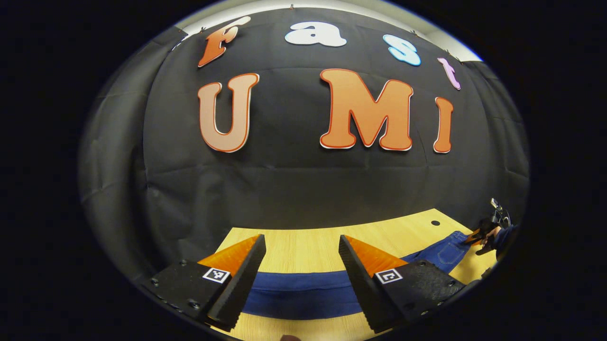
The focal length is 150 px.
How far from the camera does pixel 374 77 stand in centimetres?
42.3

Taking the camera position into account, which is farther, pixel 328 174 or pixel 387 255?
pixel 328 174

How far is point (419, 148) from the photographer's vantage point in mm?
533

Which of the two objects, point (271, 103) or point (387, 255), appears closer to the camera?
point (387, 255)

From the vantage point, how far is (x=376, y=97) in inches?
17.50

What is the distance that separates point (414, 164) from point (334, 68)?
0.56 m

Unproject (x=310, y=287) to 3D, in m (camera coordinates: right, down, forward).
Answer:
(0.021, 0.375, 0.331)

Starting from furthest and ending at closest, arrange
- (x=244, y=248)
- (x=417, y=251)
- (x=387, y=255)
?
(x=417, y=251), (x=244, y=248), (x=387, y=255)

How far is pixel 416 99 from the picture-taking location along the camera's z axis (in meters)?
0.45

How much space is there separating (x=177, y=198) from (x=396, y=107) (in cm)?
103.5

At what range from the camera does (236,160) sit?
51.2 cm

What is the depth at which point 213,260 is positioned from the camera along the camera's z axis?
8.4 cm

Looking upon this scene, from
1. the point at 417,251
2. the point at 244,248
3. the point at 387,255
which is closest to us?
the point at 387,255

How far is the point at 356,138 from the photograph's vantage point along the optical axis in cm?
49.1

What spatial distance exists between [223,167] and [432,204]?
3.808 ft

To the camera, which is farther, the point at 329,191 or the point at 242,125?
the point at 329,191

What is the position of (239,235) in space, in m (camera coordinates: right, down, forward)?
(-0.285, 0.303, 0.585)

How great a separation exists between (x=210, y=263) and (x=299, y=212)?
0.54 m

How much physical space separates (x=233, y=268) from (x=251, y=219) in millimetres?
587

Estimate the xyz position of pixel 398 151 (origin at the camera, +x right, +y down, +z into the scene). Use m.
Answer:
(0.381, -0.112, 0.524)

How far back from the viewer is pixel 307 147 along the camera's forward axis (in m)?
0.50

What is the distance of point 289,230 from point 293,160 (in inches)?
14.67

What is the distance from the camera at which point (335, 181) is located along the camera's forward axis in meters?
0.55
